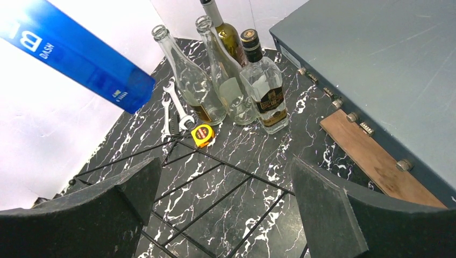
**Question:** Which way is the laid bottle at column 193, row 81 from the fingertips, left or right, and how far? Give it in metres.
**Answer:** Approximately 0.072 metres left.

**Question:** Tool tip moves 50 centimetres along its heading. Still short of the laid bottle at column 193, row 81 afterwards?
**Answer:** No.

